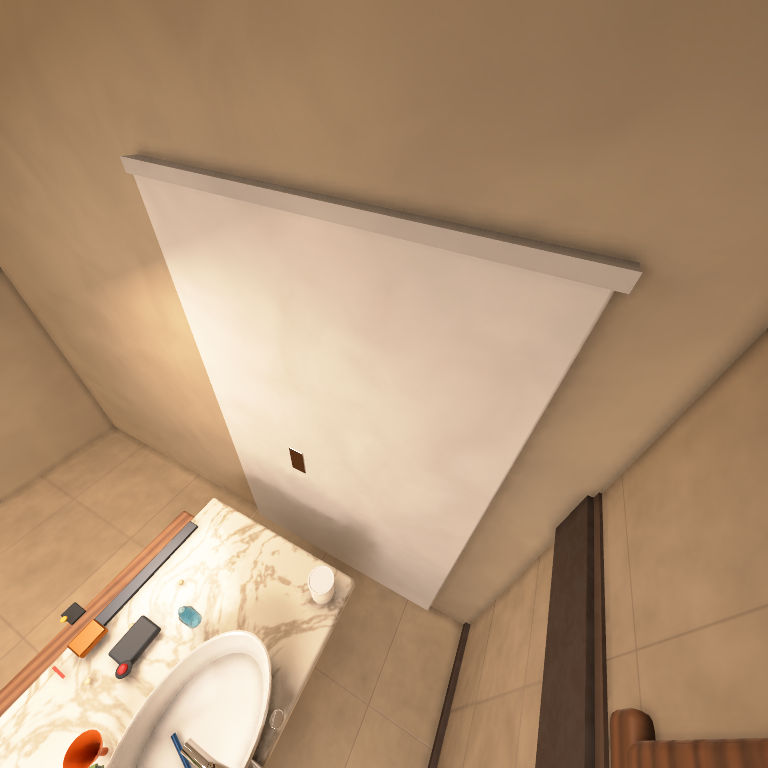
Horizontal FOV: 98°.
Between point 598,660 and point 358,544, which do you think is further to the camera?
point 358,544

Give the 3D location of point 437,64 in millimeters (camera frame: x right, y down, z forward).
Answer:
(91, -542, 557)

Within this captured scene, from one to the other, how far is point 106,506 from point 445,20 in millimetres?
3118

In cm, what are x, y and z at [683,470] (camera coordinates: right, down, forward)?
(58.4, 16.9, 64.1)

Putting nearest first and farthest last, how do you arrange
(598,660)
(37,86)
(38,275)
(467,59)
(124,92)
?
(467,59)
(598,660)
(124,92)
(37,86)
(38,275)

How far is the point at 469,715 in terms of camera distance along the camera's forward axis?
4.399 ft

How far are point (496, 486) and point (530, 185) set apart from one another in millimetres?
823

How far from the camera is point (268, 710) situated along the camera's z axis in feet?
3.532

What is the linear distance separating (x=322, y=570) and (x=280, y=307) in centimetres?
99.5

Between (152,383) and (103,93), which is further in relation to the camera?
(152,383)

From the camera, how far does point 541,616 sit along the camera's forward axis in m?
1.024

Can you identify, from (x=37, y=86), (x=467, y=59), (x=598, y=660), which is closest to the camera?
(x=467, y=59)

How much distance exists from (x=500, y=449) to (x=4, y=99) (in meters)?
1.936

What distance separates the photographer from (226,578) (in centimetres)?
134.8

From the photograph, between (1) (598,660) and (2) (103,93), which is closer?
(1) (598,660)

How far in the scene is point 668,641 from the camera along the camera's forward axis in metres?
0.525

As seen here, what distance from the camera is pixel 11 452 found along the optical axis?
2261 millimetres

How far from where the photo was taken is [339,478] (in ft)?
4.853

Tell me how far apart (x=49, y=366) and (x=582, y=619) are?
10.639 feet

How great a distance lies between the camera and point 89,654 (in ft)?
3.756

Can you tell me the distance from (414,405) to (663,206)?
0.683 m

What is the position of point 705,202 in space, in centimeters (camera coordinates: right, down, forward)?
(50.2, -28.3, 51.3)

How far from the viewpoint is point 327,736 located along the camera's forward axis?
62.97 inches
